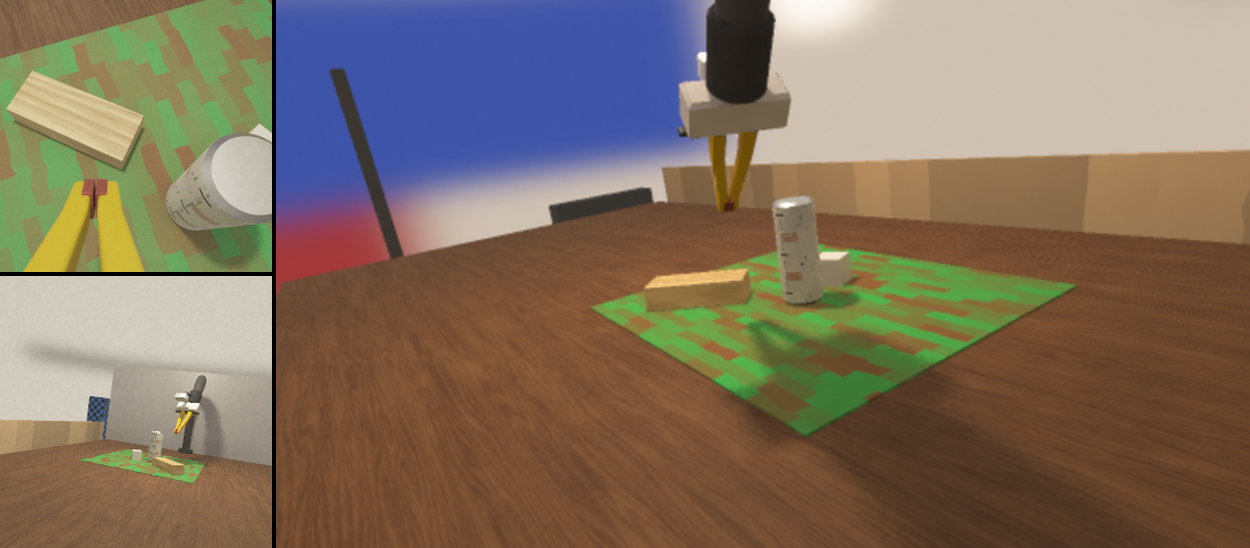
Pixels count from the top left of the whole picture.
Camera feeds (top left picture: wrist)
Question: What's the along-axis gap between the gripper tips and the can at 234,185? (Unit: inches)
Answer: 0.3 in

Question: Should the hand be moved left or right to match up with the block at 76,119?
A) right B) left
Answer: B)

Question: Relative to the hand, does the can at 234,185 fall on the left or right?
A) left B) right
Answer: B)

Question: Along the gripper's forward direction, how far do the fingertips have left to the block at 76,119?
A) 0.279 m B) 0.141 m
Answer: B)

